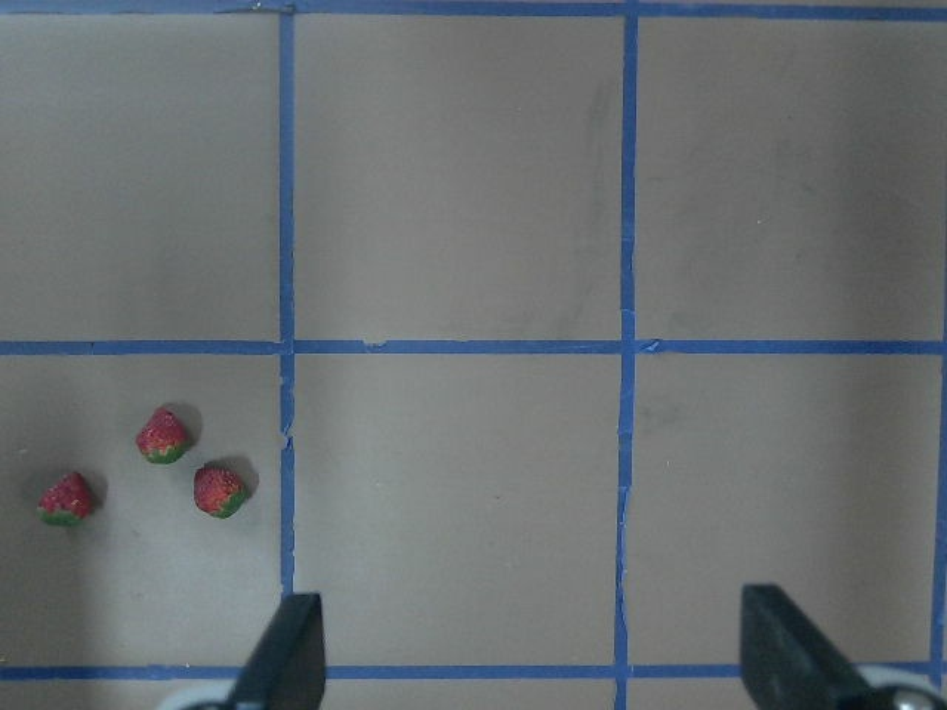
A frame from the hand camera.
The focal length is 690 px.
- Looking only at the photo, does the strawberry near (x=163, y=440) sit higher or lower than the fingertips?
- Higher
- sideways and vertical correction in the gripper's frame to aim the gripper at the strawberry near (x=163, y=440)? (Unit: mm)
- Left by 224 mm and down by 28 mm
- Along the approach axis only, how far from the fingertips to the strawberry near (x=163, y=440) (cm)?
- ~29.4 cm
